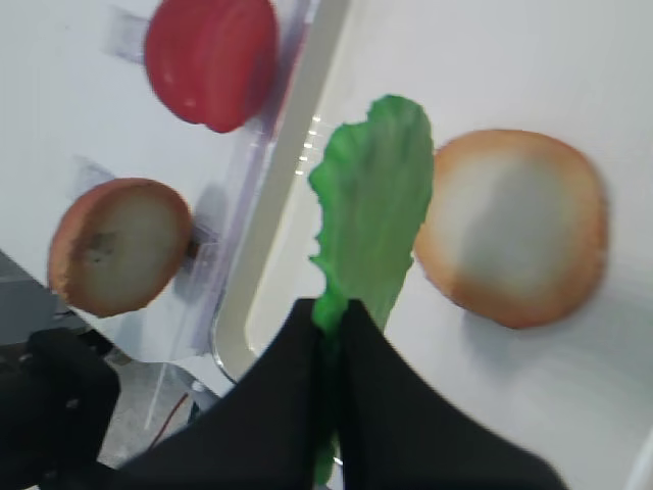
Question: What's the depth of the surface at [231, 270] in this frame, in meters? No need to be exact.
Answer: 0.33 m.

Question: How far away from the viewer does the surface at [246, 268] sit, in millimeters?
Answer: 330 mm.

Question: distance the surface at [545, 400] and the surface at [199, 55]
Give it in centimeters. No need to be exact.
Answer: 25 cm.

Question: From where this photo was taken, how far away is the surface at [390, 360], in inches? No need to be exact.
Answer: 3 in.

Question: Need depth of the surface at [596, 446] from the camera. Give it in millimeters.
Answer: 247 mm.

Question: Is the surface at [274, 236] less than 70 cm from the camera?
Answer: Yes.

